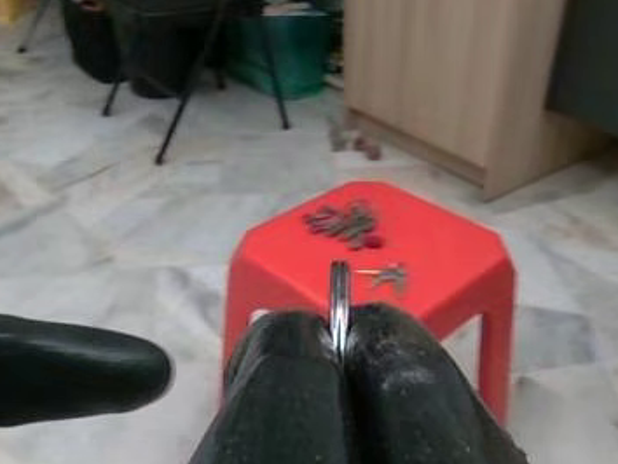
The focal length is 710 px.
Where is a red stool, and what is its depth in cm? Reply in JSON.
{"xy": [458, 264], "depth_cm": 82.3}
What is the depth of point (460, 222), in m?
0.894
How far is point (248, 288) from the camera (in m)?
0.845
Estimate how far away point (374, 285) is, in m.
0.784
